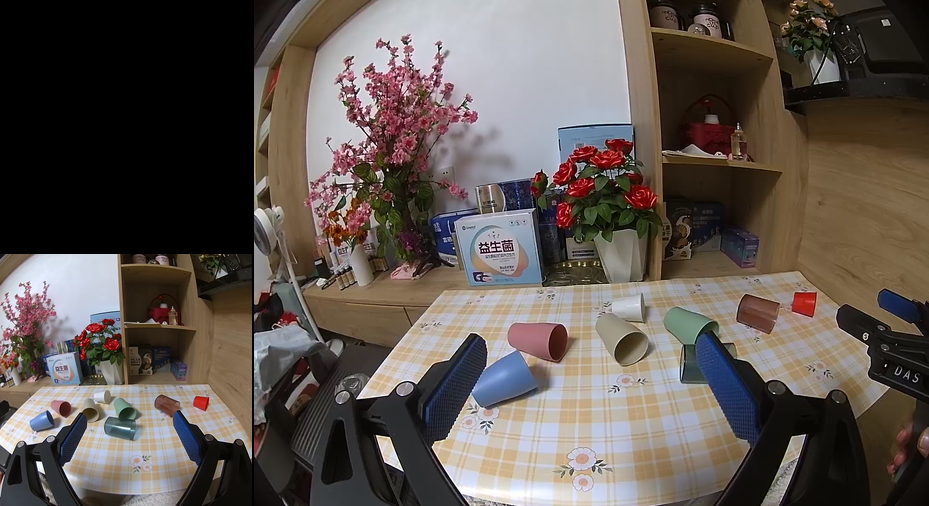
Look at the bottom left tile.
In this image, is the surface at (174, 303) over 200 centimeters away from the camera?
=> No
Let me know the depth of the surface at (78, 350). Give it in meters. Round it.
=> 0.82 meters
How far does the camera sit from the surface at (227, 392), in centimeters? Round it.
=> 45 centimeters
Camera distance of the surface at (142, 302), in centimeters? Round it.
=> 79 centimeters
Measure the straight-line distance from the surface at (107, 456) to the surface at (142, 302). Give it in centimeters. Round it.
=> 98 centimeters
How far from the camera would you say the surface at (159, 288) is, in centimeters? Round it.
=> 72 centimeters
